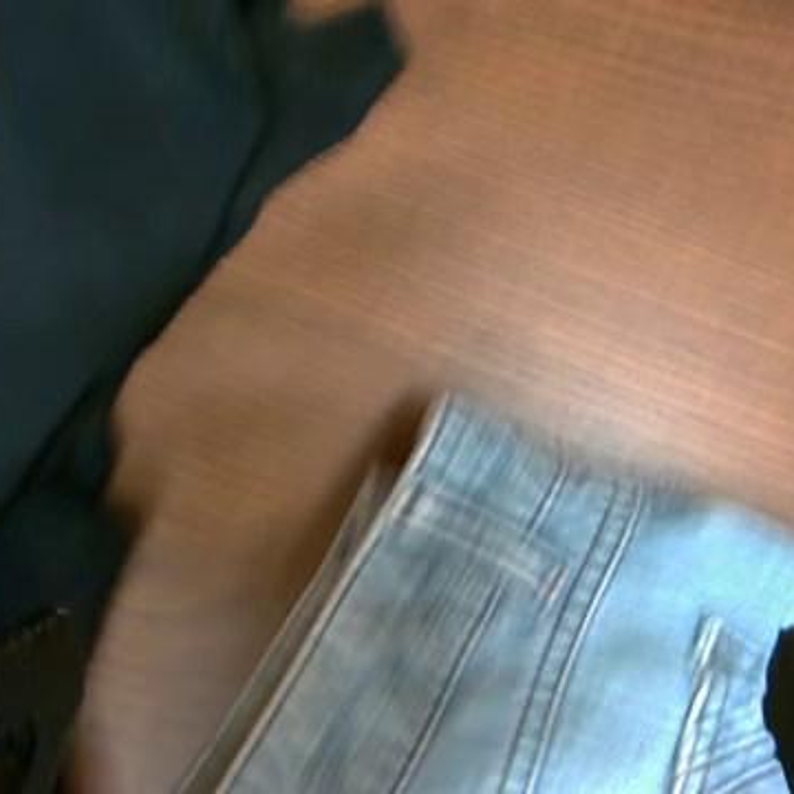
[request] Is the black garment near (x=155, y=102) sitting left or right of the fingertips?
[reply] Left
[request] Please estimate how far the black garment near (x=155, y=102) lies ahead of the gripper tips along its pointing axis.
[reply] About 15.0 centimetres
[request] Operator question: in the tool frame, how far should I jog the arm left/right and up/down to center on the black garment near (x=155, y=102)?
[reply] Left by 7.8 centimetres, up by 5.9 centimetres
